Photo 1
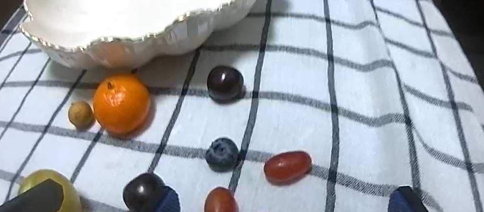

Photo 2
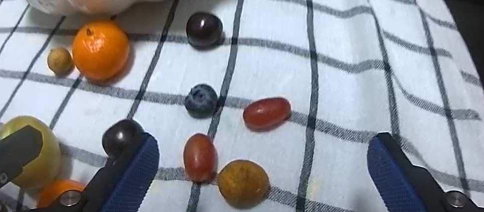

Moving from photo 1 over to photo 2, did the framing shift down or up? down
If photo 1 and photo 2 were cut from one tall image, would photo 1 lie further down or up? up
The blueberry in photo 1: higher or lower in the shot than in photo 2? lower
